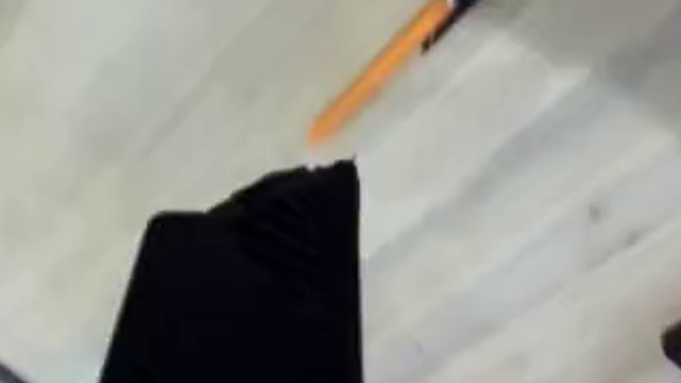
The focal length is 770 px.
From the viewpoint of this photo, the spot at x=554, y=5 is 13.5 inches away.
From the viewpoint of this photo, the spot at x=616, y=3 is 13.2 inches away.
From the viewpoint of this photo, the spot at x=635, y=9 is 13.2 inches away.
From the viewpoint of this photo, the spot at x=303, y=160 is 16.5 inches away.
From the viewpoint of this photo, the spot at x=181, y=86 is 16.0 inches away.
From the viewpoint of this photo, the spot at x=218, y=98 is 16.0 inches away.
